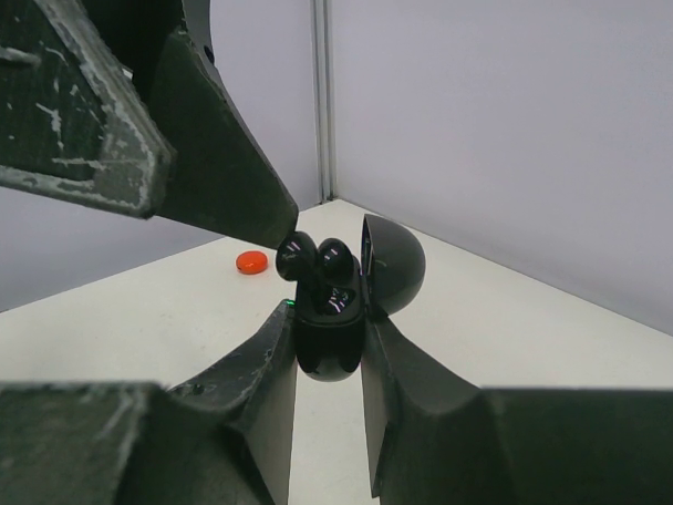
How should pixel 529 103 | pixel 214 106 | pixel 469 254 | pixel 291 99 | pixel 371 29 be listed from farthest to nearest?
pixel 291 99 → pixel 371 29 → pixel 469 254 → pixel 529 103 → pixel 214 106

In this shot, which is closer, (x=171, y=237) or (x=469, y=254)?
(x=469, y=254)

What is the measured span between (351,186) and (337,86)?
20.4 cm

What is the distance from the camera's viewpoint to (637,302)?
555 mm

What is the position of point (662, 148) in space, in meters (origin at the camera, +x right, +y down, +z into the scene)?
(0.369, -0.117, 0.485)

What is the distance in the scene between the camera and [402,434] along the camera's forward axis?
0.063m

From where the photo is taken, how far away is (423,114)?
0.727m

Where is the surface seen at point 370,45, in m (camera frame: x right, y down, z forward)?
(0.060, -0.369, 0.772)

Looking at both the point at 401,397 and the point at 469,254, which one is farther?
the point at 469,254

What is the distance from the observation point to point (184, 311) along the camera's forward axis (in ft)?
1.907

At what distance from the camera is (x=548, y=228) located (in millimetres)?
618

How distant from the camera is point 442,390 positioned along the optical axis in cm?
7.4

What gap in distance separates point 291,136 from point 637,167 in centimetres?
61.5

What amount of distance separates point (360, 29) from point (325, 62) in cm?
10.9

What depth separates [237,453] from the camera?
5.4cm

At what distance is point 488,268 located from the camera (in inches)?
26.11

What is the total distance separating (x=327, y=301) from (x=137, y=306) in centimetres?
55.0
